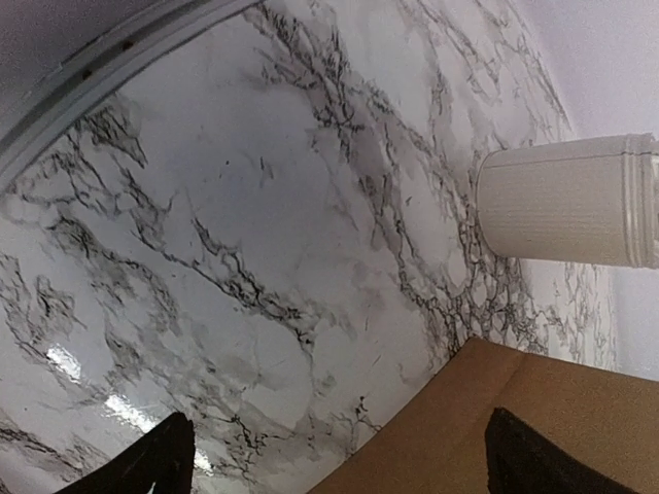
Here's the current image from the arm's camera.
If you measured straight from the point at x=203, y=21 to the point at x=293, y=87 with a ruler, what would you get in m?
Approx. 0.071 m.

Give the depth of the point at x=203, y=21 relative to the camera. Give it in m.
Approx. 0.163 m.

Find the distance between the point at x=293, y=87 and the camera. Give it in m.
Approx. 0.195 m.

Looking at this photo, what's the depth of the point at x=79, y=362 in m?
Approx. 0.140 m.

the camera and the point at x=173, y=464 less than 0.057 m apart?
No.

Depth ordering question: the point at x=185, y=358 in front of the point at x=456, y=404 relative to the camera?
Yes.

